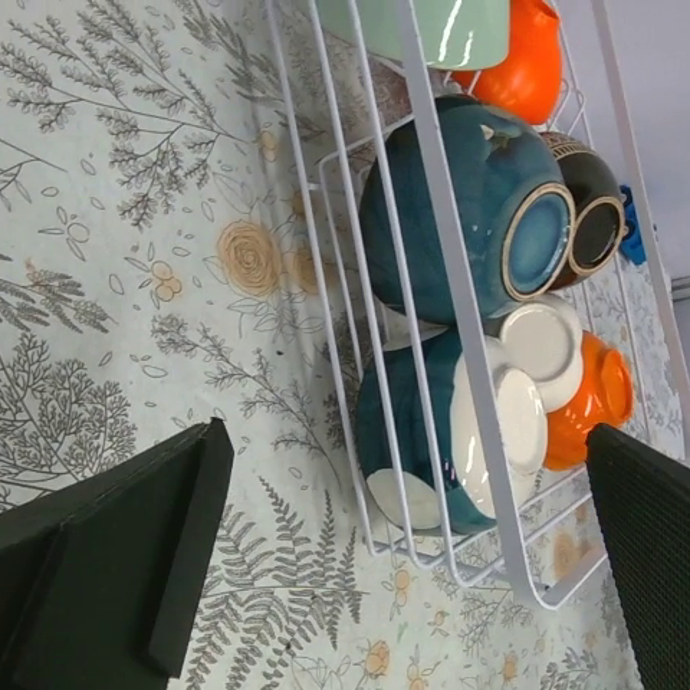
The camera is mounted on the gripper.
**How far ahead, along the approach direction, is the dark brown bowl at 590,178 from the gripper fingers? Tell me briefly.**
0.257 m.

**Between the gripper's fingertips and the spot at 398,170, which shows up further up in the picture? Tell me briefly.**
The spot at 398,170 is further up in the picture.

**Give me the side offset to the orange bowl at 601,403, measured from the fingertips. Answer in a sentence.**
I'd say 0.135 m right.

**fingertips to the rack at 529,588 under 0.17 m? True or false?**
True.

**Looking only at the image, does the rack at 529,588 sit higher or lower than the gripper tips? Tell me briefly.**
In the image, the rack at 529,588 appears lower than the gripper tips.

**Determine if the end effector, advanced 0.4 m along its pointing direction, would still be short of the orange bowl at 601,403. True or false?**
False.

